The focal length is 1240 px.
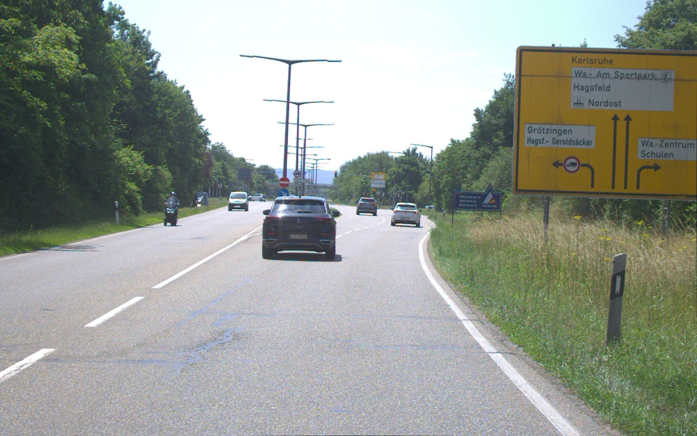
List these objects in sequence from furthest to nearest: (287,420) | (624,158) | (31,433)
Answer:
(624,158) > (287,420) > (31,433)

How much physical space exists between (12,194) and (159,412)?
42.6 meters

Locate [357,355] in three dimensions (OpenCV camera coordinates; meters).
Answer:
(0.11, 1.36, 12.03)

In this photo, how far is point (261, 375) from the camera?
10.6 metres

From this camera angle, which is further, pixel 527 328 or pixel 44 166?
pixel 44 166

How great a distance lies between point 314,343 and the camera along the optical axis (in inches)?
511

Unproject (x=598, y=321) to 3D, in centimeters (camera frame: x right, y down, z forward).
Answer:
(296, 126, 1461)

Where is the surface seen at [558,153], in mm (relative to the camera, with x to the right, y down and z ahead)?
(4479, -1247, 26252)

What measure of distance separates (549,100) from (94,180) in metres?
48.6

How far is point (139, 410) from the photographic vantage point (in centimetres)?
879

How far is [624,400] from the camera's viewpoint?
350 inches

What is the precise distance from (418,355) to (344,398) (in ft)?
9.03

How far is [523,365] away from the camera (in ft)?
38.1

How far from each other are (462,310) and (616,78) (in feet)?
35.1

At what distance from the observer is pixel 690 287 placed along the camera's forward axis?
15.5 meters

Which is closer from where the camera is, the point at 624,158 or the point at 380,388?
the point at 380,388

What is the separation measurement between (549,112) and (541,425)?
60.3 feet

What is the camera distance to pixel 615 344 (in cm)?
1269

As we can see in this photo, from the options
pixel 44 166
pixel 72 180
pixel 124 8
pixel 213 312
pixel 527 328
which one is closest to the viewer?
pixel 527 328

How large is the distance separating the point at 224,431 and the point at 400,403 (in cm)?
177

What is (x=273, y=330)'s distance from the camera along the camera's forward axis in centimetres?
1427

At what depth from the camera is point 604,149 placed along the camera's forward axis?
2626 centimetres

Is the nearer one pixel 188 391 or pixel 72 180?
pixel 188 391
